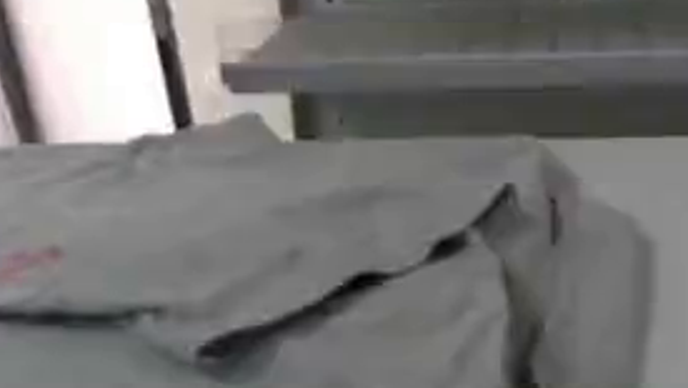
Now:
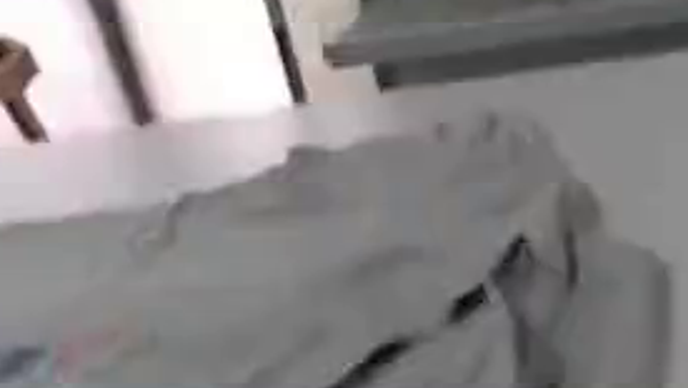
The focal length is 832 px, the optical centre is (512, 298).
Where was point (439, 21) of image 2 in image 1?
[366, 52]
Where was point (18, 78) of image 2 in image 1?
out of view
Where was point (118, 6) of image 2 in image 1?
out of view
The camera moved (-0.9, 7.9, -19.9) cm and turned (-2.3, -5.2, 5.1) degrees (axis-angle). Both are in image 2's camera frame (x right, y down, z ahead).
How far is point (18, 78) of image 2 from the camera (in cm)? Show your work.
Match in image 1: out of view, so can't triangulate
Depth ≈ 164.7 cm
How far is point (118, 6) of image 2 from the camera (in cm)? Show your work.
Match in image 1: out of view, so can't triangulate
Depth ≈ 188.8 cm
